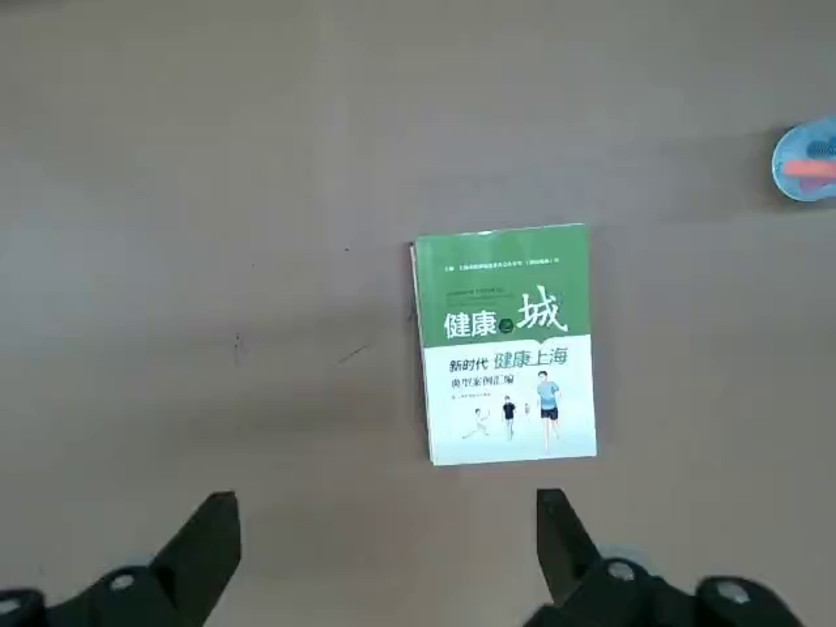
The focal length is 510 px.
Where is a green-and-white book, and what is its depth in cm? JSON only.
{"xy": [506, 346], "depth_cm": 51.9}
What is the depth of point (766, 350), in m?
0.562
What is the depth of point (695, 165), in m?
0.543
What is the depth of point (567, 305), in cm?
51.4
